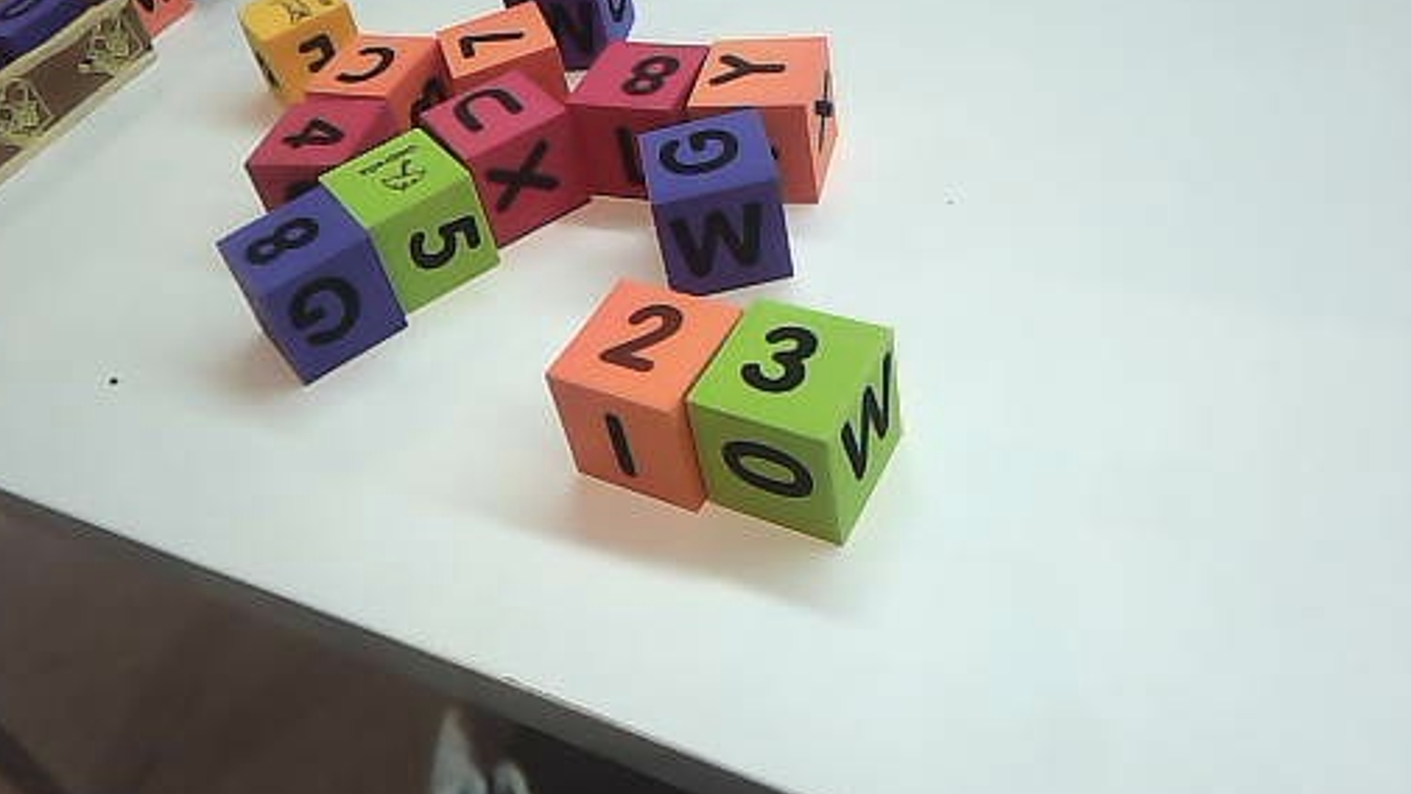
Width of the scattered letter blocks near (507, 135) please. My estimate is 4.9 cm.
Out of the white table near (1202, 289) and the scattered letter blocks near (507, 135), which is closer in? The white table is the nearer one.
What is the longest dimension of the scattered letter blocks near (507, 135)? Around 6.9 cm long.
